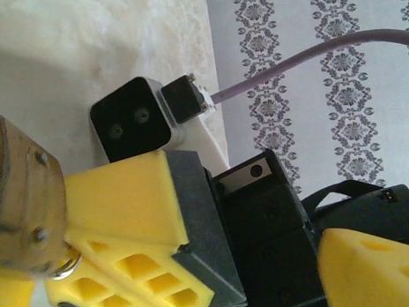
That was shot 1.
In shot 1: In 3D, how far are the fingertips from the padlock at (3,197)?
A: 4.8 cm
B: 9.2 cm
A
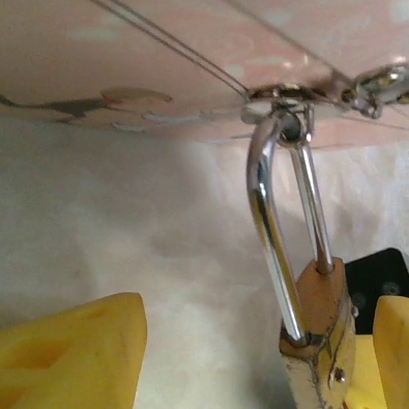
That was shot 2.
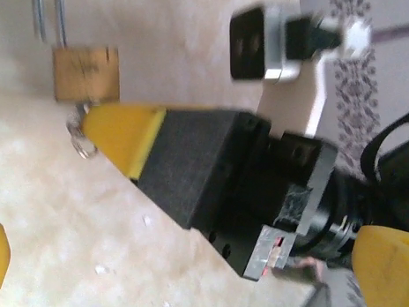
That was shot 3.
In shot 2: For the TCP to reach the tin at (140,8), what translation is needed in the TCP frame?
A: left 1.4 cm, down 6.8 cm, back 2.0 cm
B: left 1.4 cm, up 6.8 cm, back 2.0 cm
B
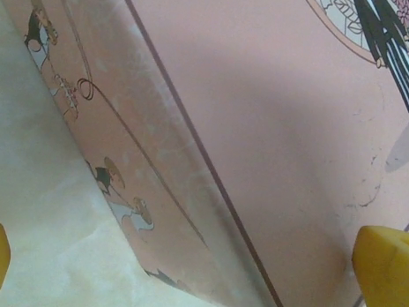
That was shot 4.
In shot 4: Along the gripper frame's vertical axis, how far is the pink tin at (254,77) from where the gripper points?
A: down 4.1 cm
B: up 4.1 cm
B
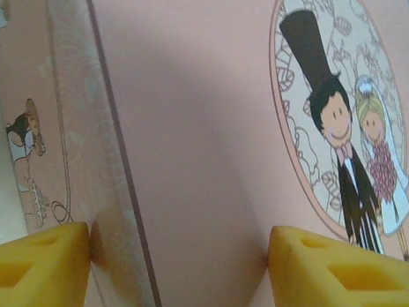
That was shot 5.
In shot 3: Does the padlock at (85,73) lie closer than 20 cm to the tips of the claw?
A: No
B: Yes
B
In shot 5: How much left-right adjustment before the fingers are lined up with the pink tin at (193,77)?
right 0.3 cm
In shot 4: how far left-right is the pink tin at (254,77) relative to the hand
right 1.9 cm
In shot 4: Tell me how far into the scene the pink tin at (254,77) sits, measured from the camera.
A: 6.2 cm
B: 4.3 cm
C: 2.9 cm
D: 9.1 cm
D
